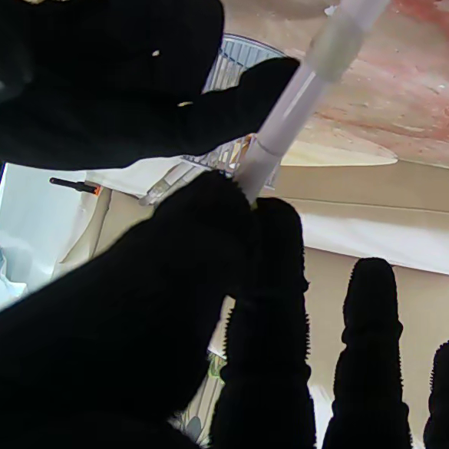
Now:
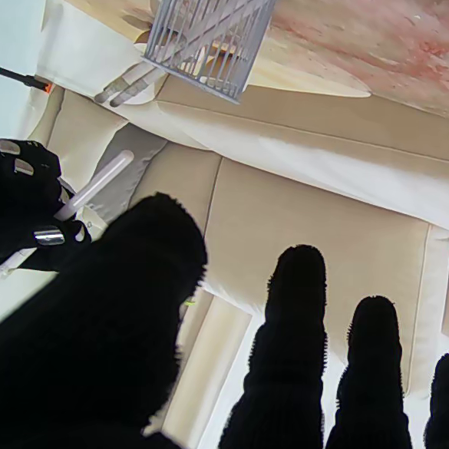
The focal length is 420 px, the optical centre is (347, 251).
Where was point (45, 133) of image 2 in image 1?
[95, 234]
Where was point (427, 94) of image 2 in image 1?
out of view
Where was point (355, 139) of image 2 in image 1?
[387, 205]
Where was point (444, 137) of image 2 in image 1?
out of view
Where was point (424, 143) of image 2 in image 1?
out of view
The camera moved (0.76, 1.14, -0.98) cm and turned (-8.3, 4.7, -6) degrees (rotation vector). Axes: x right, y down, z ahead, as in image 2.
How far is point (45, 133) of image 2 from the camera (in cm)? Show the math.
In image 1: (95, 234)
Lens distortion: small
Without the rotation = (95, 234) rotated by (8.3, -4.7, 6) degrees = (46, 139)
Shift in y = 139 - 133 = 6 px, too small to triangulate
Estimated depth ≈ 91.5 cm
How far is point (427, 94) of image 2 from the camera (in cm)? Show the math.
In image 1: out of view, so can't triangulate
Estimated depth ≈ 48.6 cm
